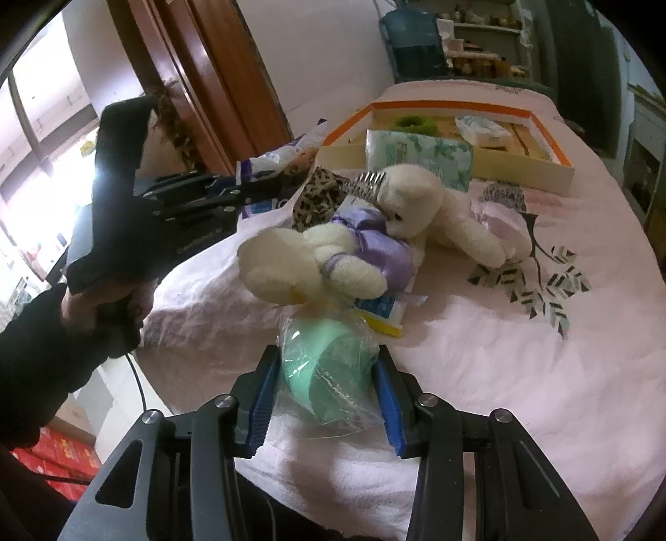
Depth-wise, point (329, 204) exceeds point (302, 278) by 3.5 inches.
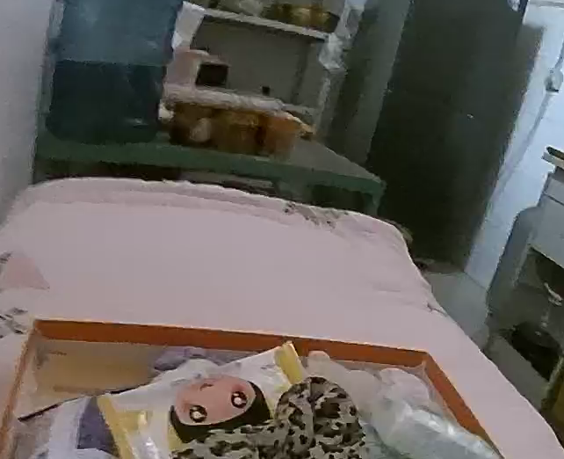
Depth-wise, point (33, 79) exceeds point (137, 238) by 12.2 inches.
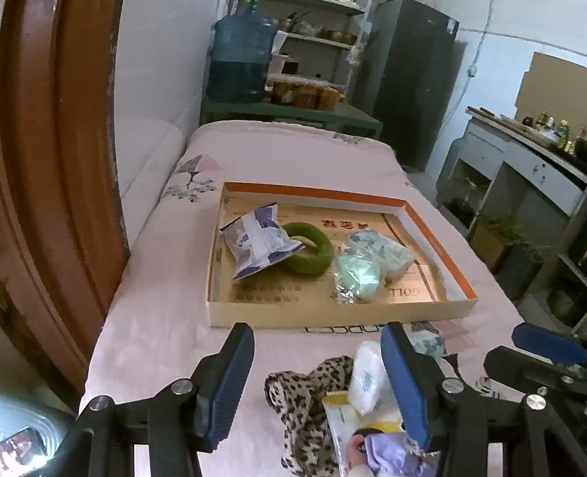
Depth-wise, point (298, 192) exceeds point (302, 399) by 10.3 inches.
